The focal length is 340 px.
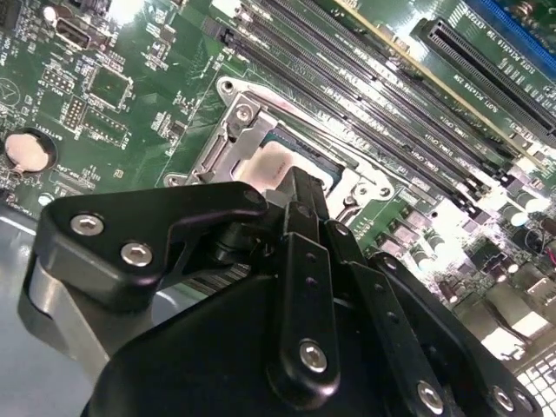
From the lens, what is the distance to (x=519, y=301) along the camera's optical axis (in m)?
0.189

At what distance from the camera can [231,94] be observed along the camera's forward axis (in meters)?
0.157

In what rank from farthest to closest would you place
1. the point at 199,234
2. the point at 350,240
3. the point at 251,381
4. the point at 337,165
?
1. the point at 337,165
2. the point at 350,240
3. the point at 199,234
4. the point at 251,381

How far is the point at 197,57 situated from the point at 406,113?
9.9cm

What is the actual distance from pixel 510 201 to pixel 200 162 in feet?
0.542

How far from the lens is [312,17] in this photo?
143 mm

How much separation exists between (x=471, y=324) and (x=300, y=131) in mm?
151

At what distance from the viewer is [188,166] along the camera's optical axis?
0.575 feet

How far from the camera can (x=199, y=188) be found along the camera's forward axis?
103 mm

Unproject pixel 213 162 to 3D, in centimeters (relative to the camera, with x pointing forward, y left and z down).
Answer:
(16.8, 3.1, -2.2)

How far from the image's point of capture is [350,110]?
16.0 cm

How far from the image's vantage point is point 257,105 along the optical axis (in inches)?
6.13

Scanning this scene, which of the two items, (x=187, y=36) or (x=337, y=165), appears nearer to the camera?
(x=187, y=36)

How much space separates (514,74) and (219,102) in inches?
5.33

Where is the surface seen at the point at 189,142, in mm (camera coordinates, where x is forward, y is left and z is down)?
(170, 43, -32)

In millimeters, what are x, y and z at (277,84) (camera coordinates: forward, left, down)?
(156, 0, -56)

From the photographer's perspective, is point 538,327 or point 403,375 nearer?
point 403,375

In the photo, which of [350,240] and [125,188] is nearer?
[350,240]

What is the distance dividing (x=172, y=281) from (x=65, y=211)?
34 mm

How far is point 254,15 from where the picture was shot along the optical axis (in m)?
0.141

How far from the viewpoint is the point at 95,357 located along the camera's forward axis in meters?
0.063

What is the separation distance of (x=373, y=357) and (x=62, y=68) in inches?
6.76

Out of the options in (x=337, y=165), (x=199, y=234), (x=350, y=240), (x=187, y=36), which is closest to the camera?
(x=199, y=234)
